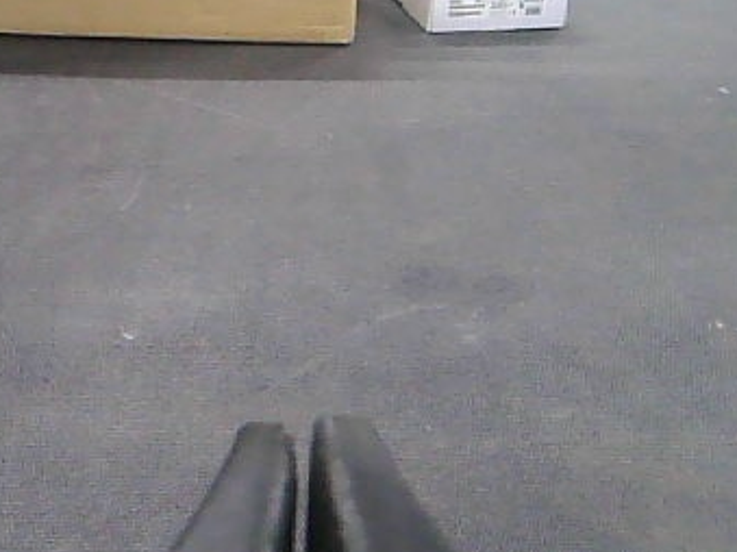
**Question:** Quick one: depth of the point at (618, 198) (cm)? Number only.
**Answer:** 66.7

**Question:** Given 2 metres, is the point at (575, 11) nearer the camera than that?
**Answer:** yes

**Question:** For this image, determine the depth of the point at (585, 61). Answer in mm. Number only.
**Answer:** 1024

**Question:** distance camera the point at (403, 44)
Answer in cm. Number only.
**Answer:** 107.1

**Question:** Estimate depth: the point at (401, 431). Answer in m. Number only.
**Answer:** 0.405

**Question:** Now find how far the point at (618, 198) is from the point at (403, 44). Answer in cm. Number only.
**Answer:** 46.0

